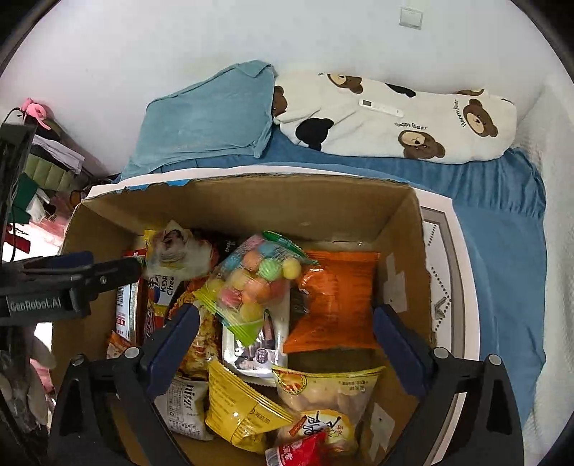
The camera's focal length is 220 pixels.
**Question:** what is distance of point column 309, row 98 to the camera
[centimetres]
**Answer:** 59.6 cm

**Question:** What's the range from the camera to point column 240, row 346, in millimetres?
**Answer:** 163 mm

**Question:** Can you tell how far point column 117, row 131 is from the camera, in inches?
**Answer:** 34.2 in

